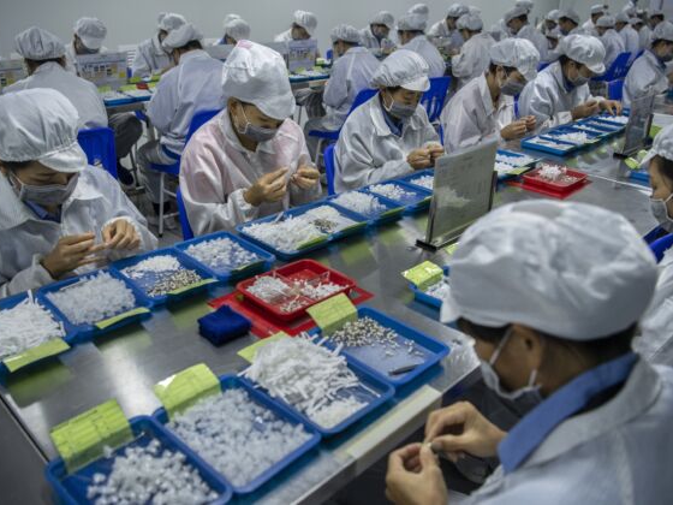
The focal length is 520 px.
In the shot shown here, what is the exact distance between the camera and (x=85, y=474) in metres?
0.97

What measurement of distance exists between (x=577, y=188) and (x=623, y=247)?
7.11ft

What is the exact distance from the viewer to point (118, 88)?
4969mm

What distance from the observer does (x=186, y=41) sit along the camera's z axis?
4575 millimetres

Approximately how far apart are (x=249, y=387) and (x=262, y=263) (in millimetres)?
617

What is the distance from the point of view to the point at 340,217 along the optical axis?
2157mm

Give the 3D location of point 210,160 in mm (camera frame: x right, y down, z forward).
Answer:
(-555, -406, 2294)

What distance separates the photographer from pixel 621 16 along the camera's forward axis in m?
10.5

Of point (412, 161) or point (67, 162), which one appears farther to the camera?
point (412, 161)

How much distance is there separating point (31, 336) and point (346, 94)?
4.37m

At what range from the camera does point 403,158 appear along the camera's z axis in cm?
294

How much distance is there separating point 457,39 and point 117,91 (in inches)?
269

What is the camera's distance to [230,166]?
2.34 meters

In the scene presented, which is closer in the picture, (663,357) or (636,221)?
(663,357)

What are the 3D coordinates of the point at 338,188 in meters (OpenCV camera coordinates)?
(0.01, -0.36, 2.95)

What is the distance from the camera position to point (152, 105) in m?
4.07

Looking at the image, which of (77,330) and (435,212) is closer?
(77,330)

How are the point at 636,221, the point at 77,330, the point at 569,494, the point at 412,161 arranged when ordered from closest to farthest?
the point at 569,494, the point at 77,330, the point at 636,221, the point at 412,161

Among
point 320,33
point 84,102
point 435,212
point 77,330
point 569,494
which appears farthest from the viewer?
point 320,33

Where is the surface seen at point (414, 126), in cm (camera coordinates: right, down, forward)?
(45, -74, 307)

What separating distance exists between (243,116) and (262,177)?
29cm

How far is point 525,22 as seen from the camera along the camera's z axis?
30.7ft

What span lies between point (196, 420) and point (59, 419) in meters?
0.31
